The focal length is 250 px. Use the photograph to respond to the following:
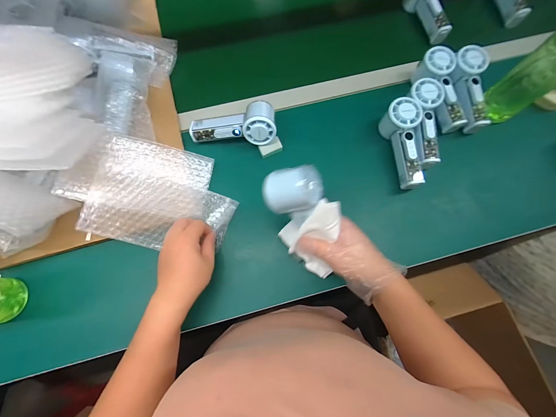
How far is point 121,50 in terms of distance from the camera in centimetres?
49.2

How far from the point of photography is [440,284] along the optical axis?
3.319 feet

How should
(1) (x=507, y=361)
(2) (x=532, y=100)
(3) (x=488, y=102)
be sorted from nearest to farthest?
(2) (x=532, y=100), (3) (x=488, y=102), (1) (x=507, y=361)

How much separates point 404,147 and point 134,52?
0.562 meters

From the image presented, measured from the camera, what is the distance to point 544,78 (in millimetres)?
379

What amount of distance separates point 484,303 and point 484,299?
0.046 feet

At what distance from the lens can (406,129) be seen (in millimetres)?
429

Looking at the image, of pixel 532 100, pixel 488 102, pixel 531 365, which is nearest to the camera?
pixel 532 100

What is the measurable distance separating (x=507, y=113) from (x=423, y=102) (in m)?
0.177

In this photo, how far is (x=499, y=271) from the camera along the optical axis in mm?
758

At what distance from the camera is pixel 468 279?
86.8 cm

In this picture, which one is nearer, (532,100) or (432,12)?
(532,100)

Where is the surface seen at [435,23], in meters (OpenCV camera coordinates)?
(0.334, -0.393, 0.523)

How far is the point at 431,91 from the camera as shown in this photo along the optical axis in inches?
17.11

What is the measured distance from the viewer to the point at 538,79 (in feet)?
1.263

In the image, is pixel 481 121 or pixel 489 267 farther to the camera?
pixel 489 267

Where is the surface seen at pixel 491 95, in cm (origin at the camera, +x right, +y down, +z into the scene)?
(39.9, -21.0, 46.0)

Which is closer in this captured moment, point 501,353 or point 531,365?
point 531,365

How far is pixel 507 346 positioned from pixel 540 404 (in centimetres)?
15.8

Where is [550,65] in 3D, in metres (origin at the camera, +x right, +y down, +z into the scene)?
(0.407, -0.214, 0.367)

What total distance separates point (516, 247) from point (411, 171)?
0.537 metres

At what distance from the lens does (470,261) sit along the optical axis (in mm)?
845

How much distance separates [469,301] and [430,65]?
0.847 meters
